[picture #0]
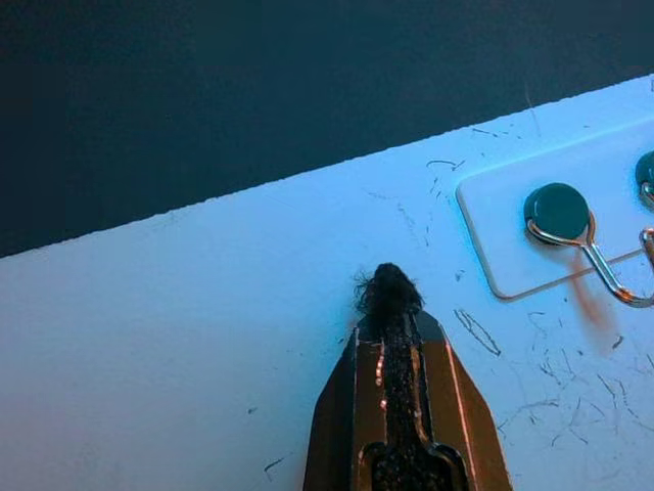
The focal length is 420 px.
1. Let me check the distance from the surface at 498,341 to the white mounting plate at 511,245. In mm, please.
30
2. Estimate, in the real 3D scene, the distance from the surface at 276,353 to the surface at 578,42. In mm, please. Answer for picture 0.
157
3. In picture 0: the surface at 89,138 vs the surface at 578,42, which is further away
surface at 578,42
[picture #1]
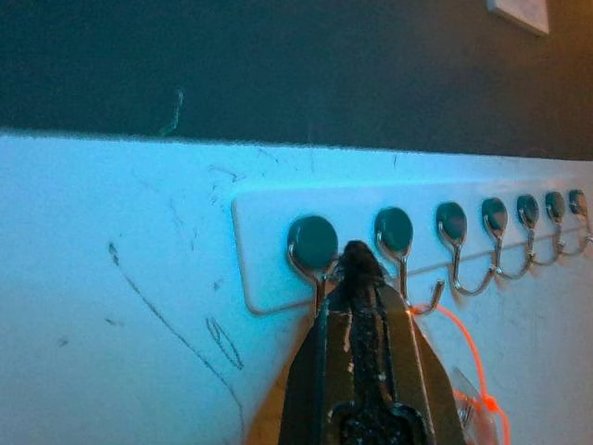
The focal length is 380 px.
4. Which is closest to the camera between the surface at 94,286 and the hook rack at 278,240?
surface at 94,286
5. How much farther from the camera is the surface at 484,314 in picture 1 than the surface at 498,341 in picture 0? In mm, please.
55
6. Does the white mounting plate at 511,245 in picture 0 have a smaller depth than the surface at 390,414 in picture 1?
no
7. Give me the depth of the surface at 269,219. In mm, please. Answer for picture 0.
130
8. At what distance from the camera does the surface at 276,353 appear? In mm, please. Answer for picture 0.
120
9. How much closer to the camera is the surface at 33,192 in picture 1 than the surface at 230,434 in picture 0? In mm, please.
26
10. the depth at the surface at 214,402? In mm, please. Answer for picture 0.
116
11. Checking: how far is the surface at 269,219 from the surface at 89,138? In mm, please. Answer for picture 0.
65
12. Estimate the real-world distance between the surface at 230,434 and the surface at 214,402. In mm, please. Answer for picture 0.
10
